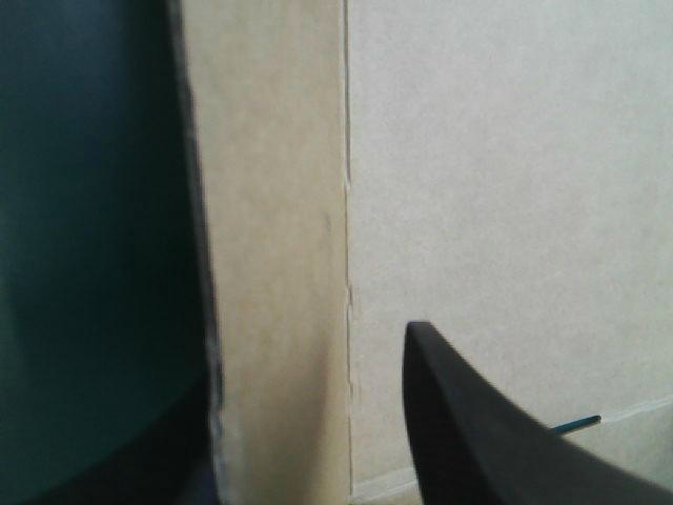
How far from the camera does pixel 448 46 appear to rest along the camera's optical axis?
0.172 m

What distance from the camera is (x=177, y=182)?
143 mm

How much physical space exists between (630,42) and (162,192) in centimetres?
18.1

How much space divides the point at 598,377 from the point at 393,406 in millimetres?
101

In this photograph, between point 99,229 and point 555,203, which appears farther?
point 555,203

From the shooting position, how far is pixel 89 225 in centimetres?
13.6

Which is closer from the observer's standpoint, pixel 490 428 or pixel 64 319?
pixel 490 428

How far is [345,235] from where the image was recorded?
170 millimetres

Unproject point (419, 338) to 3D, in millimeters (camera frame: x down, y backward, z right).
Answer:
(23, -107, 18)

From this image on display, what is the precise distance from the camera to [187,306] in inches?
5.94

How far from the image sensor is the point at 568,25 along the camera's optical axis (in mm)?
189

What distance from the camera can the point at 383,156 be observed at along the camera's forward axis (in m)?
0.170

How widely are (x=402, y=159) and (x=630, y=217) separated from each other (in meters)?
0.111

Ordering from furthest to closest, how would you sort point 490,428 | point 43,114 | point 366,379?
point 366,379 > point 43,114 > point 490,428

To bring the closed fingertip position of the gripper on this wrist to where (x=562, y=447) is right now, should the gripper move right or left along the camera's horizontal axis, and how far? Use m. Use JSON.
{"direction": "right", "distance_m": 0.029}

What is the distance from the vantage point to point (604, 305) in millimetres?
222

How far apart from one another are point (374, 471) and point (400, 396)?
0.030 meters

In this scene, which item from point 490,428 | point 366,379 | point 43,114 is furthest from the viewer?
point 366,379

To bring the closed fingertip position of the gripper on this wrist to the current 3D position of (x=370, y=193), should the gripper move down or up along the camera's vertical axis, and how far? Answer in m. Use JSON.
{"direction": "up", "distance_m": 0.043}

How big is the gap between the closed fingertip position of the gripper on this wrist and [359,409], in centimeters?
7.3

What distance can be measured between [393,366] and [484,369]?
41 millimetres

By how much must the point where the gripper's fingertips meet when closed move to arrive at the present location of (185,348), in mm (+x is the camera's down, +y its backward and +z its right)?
(4, -33, -45)

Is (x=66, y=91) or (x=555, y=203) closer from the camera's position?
(x=66, y=91)

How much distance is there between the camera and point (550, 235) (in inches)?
8.00

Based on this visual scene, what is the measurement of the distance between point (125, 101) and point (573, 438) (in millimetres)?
222

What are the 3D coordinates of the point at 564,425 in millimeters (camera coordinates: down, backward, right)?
(85, -225, 99)

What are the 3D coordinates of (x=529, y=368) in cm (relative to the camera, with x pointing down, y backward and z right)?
(5.8, -21.2, 8.0)
